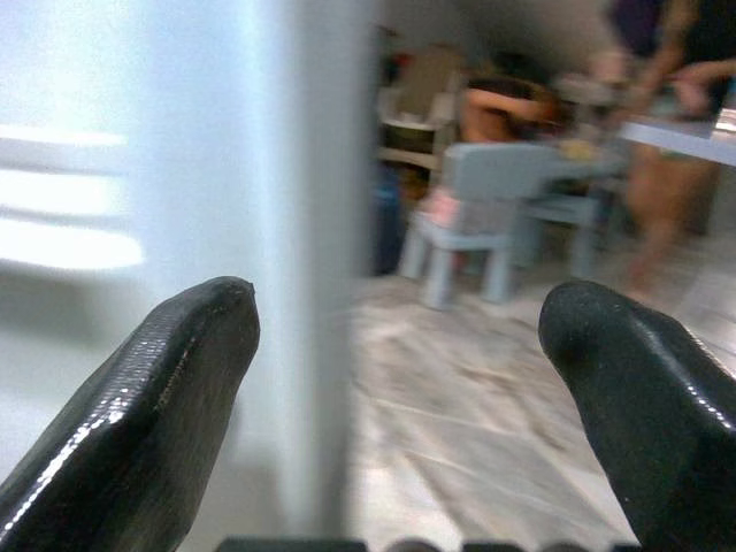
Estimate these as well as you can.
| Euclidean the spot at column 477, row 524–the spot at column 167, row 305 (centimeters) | 103.6 |
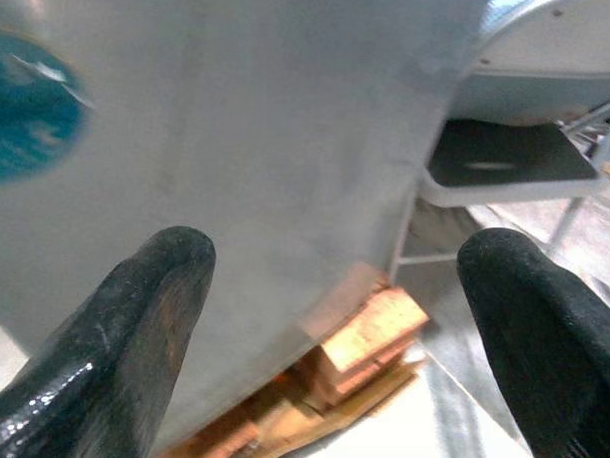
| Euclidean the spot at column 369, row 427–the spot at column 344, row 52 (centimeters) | 73.9 |
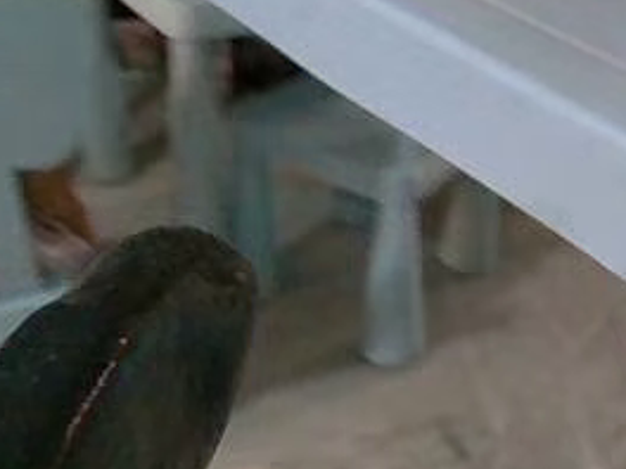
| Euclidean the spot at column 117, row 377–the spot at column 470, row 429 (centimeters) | 114.8 |
